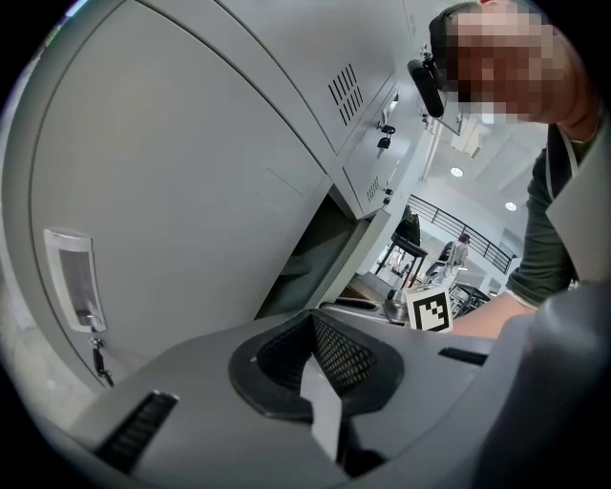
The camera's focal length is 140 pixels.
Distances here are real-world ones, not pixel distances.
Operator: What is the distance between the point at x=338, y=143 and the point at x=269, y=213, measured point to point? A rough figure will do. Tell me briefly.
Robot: Roughly 0.13 meters in a straight line.
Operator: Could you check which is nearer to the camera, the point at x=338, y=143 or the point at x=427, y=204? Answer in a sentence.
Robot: The point at x=338, y=143 is closer to the camera.
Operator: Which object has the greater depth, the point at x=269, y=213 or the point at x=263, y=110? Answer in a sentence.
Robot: The point at x=269, y=213 is deeper.
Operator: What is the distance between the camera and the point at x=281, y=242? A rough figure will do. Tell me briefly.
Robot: Looks like 0.20 meters.
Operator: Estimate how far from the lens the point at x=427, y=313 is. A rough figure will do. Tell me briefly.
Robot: Approximately 0.15 meters.
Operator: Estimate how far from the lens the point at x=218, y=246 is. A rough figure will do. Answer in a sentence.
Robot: I'd say 0.13 meters.
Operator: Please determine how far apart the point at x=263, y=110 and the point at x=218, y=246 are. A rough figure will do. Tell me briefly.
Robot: Roughly 0.13 meters in a straight line.
